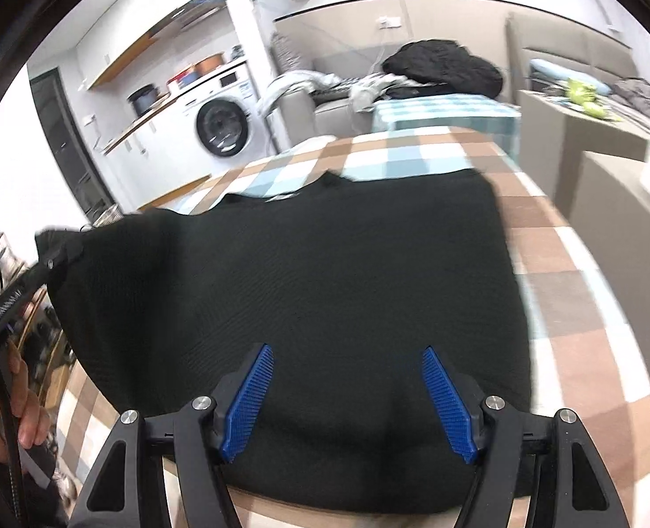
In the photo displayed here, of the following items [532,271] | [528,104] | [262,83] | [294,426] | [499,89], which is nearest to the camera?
[294,426]

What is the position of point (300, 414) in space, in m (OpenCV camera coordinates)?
(-0.016, 0.090, 0.143)

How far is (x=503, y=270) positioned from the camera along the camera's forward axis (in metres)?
0.17

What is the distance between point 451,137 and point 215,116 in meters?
1.98

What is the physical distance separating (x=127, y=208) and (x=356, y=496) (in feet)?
10.75

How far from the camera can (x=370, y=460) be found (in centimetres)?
11.5

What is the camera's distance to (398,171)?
14.09 inches

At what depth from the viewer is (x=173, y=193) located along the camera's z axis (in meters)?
2.33

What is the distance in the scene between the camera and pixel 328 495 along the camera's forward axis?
10.5 cm

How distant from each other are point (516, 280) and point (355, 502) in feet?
0.60

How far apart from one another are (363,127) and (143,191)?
231.6cm

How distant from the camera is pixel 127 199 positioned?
236.4 cm

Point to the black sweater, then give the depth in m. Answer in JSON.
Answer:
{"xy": [317, 295], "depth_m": 0.211}

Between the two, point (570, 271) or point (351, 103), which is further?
point (351, 103)

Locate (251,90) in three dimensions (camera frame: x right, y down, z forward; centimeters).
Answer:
(-56.0, -128.1, 163.0)

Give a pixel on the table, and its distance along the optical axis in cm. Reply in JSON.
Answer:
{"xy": [568, 312], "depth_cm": 13.7}

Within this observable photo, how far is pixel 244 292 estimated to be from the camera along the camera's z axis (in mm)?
233

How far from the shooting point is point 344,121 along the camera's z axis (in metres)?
1.53

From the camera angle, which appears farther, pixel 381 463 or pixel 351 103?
pixel 351 103
